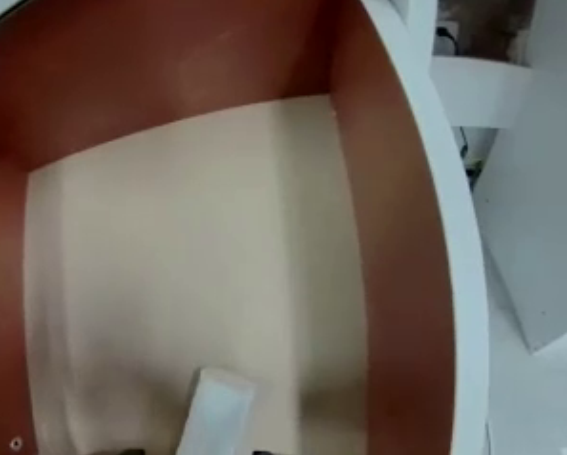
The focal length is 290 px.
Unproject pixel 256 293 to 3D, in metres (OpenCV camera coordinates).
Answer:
(-0.016, 0.042, 0.183)

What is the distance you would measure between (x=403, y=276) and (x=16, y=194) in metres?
0.302

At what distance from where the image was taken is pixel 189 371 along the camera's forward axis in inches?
6.59

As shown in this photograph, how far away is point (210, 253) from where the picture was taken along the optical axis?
0.191m

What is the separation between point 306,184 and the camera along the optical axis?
204 mm

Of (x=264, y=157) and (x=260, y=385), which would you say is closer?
(x=260, y=385)

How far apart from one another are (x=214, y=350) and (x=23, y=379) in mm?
178

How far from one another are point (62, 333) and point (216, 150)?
0.622 ft

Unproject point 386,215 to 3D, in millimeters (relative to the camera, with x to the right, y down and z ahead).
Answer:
(50, -7, 146)

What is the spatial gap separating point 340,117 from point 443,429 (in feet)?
0.618

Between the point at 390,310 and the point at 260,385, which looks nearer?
the point at 390,310

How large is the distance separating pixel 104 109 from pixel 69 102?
1.01 inches

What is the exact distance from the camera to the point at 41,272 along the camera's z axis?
0.187 m

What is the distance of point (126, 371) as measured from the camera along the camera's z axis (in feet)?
0.544

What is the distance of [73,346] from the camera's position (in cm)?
17.0

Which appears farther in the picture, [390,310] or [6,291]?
[6,291]

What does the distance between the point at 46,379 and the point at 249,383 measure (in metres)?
0.177

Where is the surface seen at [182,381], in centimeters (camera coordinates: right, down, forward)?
(-6.5, 10.2, 16.5)

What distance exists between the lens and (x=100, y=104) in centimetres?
18.3

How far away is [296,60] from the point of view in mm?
193

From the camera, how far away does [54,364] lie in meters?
0.165
